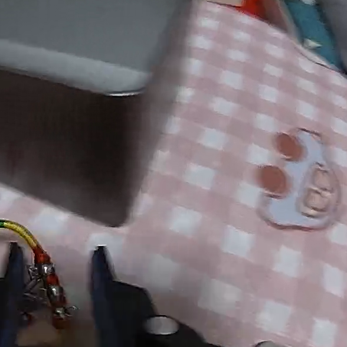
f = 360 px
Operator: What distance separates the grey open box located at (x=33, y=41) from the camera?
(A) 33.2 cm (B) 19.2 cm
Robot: (B)
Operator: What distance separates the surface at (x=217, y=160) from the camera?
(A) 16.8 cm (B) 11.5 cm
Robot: (A)
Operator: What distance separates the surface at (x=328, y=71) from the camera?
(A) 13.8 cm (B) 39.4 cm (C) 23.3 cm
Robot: (C)
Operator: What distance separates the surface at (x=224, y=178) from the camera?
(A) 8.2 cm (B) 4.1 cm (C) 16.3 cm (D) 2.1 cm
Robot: (C)
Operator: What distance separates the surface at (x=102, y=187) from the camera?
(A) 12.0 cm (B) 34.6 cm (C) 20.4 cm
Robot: (A)
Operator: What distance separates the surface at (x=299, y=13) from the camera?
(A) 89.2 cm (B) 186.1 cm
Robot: (A)
